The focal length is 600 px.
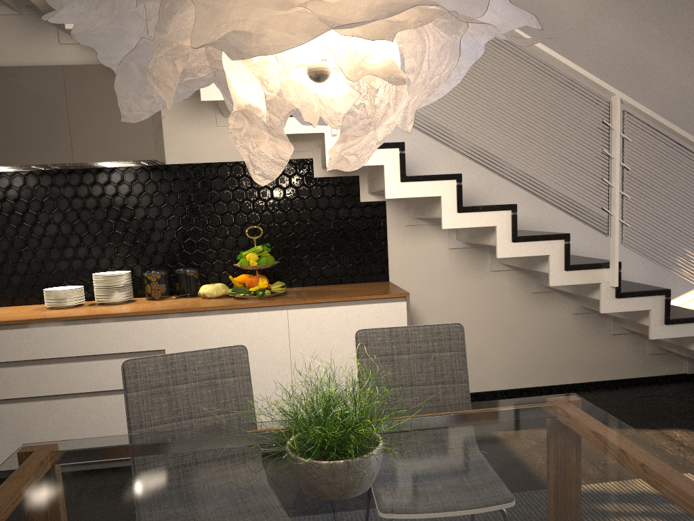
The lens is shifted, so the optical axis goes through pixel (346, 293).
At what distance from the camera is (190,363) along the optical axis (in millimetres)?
2090

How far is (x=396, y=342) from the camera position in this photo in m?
2.32

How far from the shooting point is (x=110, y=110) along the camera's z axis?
11.0ft

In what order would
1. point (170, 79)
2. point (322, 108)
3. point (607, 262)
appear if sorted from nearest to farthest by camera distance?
point (170, 79)
point (322, 108)
point (607, 262)

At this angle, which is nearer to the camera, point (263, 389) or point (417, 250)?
point (263, 389)

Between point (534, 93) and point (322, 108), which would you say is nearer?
point (322, 108)

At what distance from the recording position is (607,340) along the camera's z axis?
4296 millimetres

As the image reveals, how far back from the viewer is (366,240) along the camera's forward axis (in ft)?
13.0

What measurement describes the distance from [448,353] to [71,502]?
1.40 meters

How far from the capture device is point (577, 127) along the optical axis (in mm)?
3084

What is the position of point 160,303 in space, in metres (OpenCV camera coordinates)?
(-1.09, 0.06, 3.53)

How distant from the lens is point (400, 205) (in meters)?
3.98

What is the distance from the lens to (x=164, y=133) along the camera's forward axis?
3.74m

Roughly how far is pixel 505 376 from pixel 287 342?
171cm

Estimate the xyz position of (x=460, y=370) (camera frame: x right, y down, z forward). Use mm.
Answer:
(439, 298, 2319)

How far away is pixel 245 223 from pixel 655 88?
292 centimetres

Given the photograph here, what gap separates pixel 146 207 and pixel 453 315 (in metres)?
2.13

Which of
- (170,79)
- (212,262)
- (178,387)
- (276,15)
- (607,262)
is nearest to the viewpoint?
(276,15)

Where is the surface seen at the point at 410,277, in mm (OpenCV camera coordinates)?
(428, -106, 4054)

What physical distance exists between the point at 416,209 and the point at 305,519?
2.80 meters

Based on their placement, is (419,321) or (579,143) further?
(419,321)

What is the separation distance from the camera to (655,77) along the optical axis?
4083mm

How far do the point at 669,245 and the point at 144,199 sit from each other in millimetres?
3074
